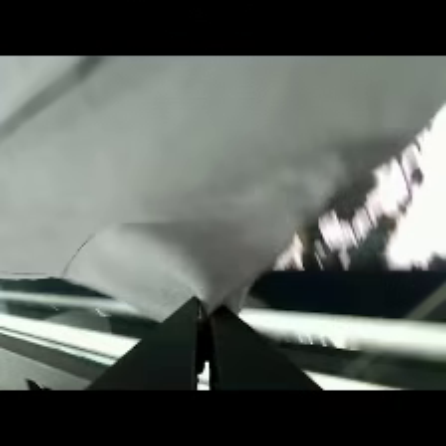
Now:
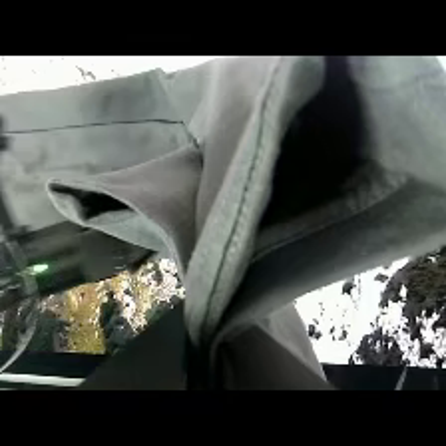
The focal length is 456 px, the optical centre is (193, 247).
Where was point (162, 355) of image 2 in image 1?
on the gripper
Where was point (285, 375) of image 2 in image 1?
on the gripper
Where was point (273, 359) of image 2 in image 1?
on the gripper
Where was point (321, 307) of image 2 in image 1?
out of view
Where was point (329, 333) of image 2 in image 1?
out of view
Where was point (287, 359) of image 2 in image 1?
on the gripper
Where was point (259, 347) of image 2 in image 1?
on the gripper
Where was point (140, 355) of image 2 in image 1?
on the gripper
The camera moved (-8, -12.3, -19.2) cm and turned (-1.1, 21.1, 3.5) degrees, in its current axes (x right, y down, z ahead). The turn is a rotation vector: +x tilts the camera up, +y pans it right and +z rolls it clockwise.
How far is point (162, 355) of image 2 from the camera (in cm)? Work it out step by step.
In image 1: it moves with the camera, so can't triangulate
Depth by eye ≈ 11.3 cm
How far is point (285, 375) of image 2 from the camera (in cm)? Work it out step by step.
In image 1: it moves with the camera, so can't triangulate
Depth by eye ≈ 10.5 cm
